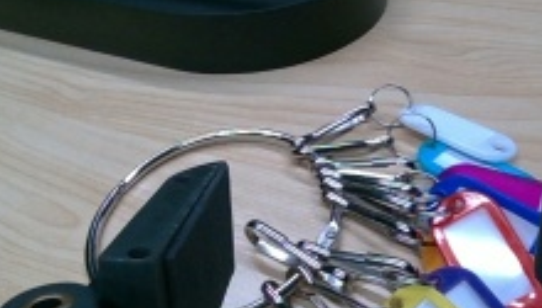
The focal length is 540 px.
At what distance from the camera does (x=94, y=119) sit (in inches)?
9.48

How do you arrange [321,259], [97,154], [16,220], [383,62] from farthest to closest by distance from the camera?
[383,62], [97,154], [16,220], [321,259]

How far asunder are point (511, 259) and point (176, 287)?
0.101 m

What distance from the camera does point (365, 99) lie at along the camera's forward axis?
0.745 ft

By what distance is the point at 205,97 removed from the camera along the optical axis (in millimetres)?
243

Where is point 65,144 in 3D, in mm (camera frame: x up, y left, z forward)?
(4, 82, 230)

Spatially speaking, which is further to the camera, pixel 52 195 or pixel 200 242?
pixel 52 195

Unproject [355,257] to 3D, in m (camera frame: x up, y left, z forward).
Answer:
(-0.031, -0.025, 0.154)

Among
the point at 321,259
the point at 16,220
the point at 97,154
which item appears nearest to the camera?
the point at 321,259

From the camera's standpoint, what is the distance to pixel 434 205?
0.526 feet

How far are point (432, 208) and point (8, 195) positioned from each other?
154 mm

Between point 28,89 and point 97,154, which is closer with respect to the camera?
point 97,154

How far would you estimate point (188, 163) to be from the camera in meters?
0.209

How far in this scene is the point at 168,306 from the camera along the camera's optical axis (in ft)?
0.249

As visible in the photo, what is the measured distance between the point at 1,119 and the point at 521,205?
0.217 metres

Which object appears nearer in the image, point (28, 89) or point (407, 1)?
point (28, 89)

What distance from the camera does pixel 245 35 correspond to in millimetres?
242

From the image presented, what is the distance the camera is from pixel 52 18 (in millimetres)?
287

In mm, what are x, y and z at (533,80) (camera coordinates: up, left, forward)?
(33, -115, 224)

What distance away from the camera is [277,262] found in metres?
0.167

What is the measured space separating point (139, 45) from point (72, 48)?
0.046 metres

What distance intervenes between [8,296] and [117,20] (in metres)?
0.139
